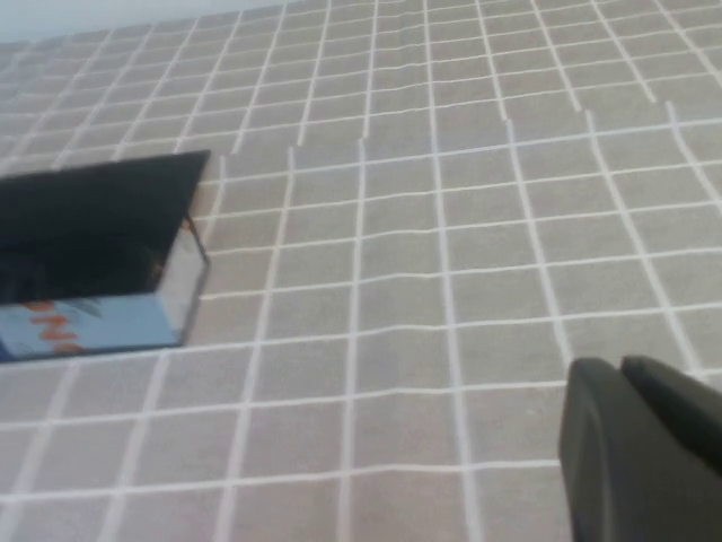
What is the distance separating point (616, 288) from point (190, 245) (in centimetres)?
21.4

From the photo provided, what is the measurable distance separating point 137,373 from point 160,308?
4.1 centimetres

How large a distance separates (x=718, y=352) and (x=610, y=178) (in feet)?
0.462

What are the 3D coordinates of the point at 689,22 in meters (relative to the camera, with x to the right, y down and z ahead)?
(0.270, -0.205, 0.546)

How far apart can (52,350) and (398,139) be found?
0.261 m

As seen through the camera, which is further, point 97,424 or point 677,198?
point 677,198

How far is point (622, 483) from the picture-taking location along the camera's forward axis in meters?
0.076

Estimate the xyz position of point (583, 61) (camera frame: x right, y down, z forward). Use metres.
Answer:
(0.177, -0.165, 0.521)

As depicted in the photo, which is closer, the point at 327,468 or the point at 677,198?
the point at 327,468

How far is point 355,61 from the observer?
592 millimetres

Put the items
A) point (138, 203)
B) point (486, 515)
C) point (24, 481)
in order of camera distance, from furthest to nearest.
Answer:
point (138, 203)
point (24, 481)
point (486, 515)

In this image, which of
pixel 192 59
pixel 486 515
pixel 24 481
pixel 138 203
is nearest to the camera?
pixel 486 515

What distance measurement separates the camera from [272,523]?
0.858ft

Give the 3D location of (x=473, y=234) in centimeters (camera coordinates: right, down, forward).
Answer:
(6.8, -2.5, 37.8)

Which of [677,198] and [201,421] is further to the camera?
[677,198]

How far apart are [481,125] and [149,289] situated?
0.264m

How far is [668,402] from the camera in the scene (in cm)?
9.8

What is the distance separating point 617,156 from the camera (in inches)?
16.32

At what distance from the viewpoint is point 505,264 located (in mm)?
354

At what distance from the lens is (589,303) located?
1.062 ft

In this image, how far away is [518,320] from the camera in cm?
32.2

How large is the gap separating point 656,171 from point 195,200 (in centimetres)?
28.5

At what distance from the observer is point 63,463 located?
30.3 centimetres
